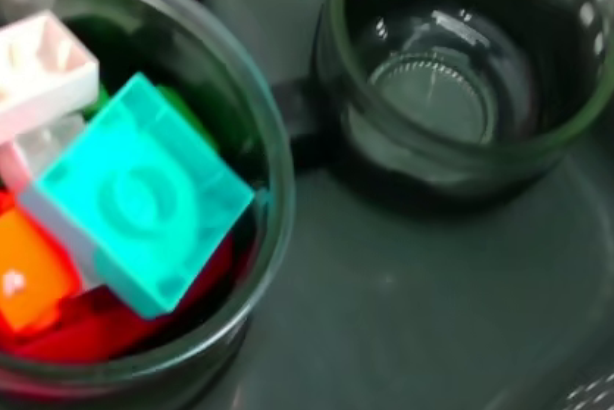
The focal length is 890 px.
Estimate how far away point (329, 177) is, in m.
0.251
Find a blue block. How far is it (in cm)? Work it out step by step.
Pixel: (140, 199)
Edge pixels: (78, 137), (206, 259)
Size in the image = sqrt((206 - 78)**2 + (259 - 137)**2) = 177 px
Real size ~ 3.1 cm
Distance = focal length * real size / size in the image = 890 * 3.1 / 177 = 15.6 cm
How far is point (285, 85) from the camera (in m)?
0.230
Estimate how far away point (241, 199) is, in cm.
17.4
